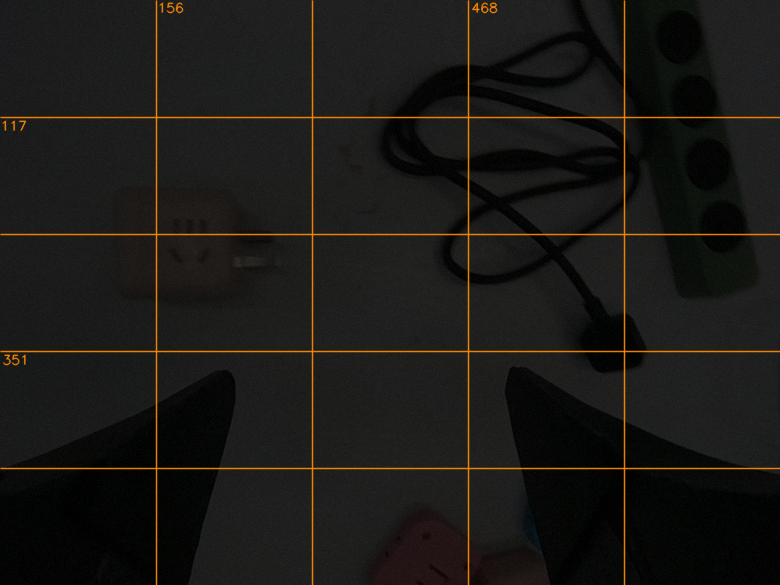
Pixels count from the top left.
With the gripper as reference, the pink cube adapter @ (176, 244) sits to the left.
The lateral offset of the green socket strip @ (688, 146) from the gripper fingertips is 21.1 centimeters to the right.
